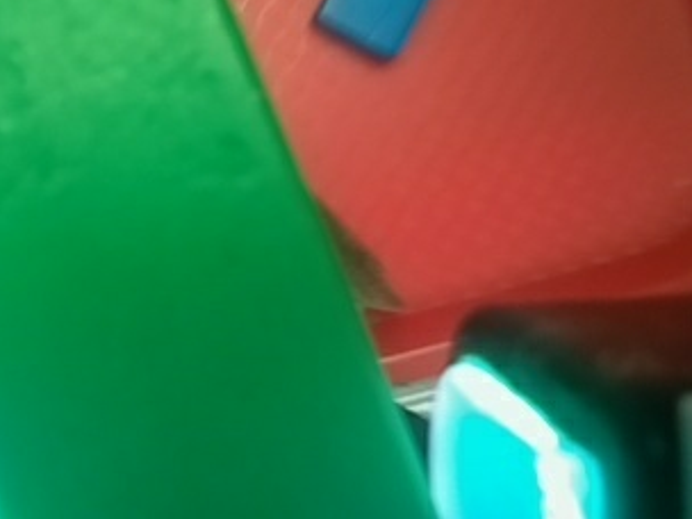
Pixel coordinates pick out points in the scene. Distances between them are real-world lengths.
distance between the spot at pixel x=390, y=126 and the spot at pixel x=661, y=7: 105 millimeters
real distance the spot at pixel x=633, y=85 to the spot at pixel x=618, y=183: 35 millimeters
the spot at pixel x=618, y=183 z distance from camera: 276 millimeters
